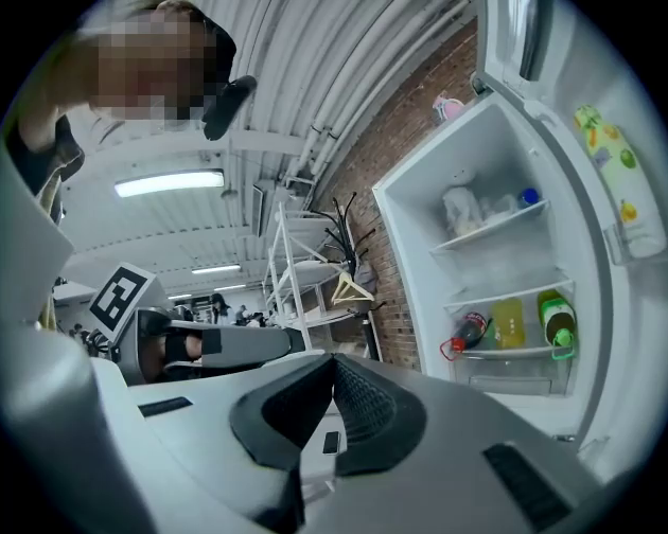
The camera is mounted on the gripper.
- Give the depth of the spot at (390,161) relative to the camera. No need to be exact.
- Maybe 1062 mm.
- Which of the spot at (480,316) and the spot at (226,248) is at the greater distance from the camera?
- Probably the spot at (226,248).
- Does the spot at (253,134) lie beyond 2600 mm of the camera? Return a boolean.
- False
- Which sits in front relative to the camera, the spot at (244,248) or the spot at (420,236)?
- The spot at (420,236) is closer.
